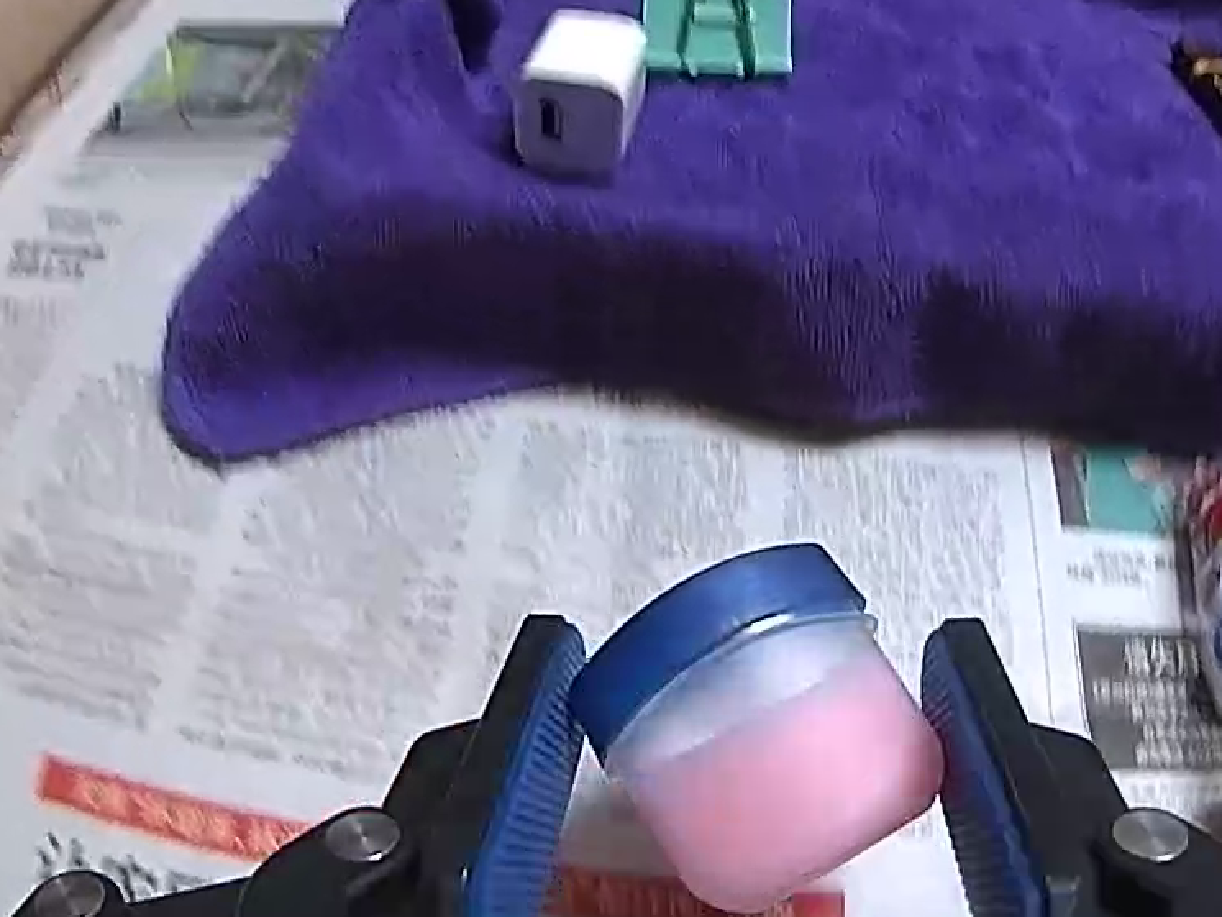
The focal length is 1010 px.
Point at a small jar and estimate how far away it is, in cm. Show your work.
Pixel: (753, 719)
Edges: (633, 803), (878, 648)
Apparent size = √((878 - 633)² + (803 - 648)²) = 290 px
Actual size ≈ 3.2 cm
Distance = focal length · actual size / apparent size = 1010 · 3.2 / 290 = 11.1 cm
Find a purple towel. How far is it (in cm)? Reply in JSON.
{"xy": [945, 133], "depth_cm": 26.1}
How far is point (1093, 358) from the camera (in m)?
0.190
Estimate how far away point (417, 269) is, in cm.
17.7
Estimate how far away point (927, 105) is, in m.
0.269
